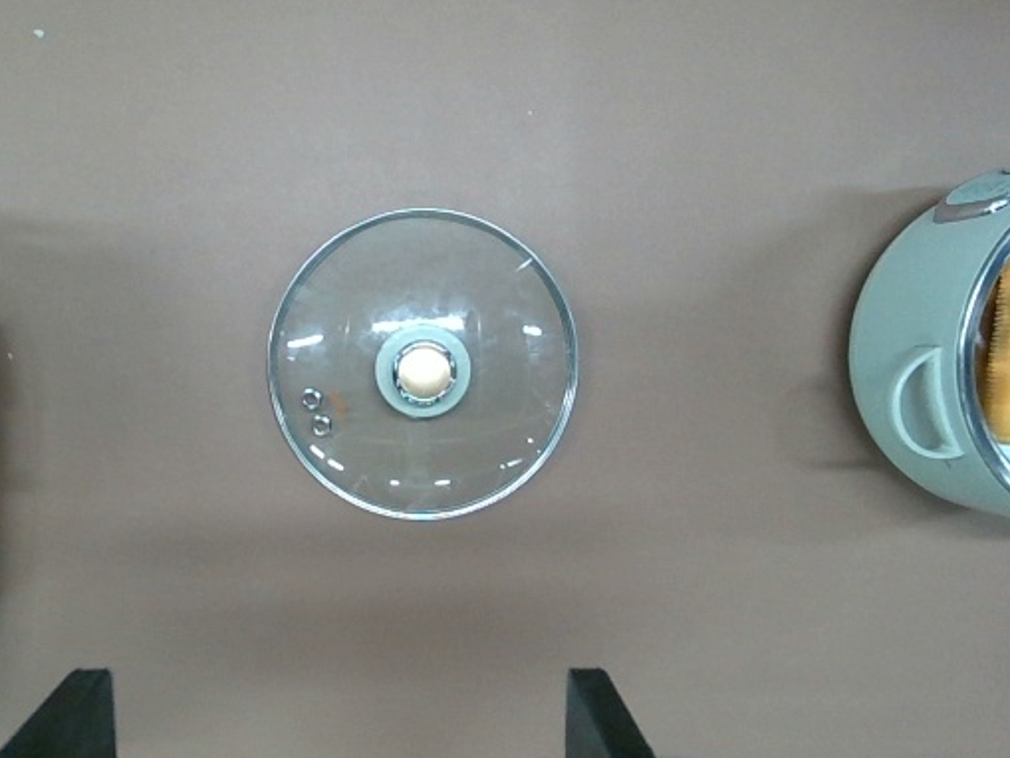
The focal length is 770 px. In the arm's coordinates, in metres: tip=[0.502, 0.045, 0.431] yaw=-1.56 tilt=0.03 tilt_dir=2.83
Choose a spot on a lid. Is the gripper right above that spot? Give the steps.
Lid: at (427, 352)
Spot straight below the gripper: (383, 411)
Error right in the image ~ 0.034 m
Error up in the image ~ 0.048 m
Image right, in the arm's axes = (cos(yaw), sin(yaw)) = (cos(-1.56), sin(-1.56)) = (0.011, -1.000)
Image up, in the arm's axes = (-sin(yaw), cos(yaw)) = (1.000, 0.011)
Move = error right * image right + error up * image up = 0.034 * (0.011, -1.000) + 0.048 * (1.000, 0.011) = (0.048, -0.033) m
Target = tip + move = (0.502, 0.045) + (0.048, -0.033) = (0.550, 0.012) m
Distance to move = sqrt(0.048**2 + (-0.033)**2) = 0.058 m
Lined up (within 0.02 m)? 0.058 >= 0.02, so no
